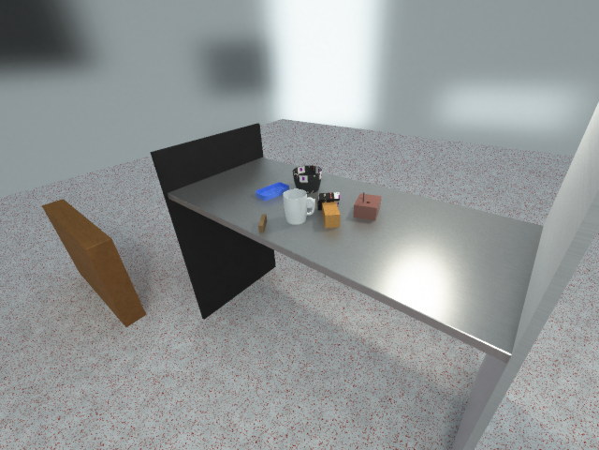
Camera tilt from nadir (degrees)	59
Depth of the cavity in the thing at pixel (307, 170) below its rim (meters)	0.083
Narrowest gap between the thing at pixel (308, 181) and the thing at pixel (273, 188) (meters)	0.028
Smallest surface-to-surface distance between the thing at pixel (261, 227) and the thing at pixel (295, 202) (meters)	0.071
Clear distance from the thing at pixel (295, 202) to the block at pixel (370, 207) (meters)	0.143
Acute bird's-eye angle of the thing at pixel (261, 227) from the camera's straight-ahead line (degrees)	4
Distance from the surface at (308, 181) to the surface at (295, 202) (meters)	0.263
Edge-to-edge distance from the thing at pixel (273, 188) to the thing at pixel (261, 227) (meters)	0.180
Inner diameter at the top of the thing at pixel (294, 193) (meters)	0.084
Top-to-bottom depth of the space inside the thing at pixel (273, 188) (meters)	0.019
